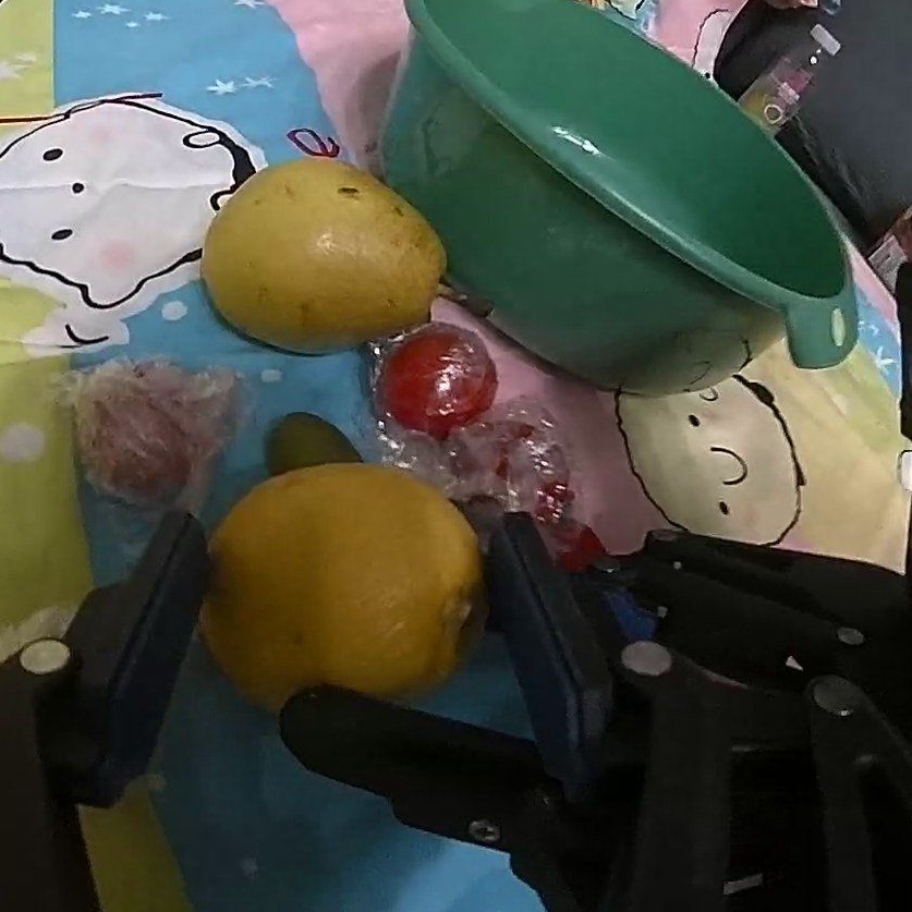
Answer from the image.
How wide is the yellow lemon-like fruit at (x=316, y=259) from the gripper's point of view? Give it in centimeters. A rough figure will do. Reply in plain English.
Roughly 6cm.
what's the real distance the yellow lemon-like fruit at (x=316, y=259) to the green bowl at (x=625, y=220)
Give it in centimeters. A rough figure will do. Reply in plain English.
Roughly 8cm.
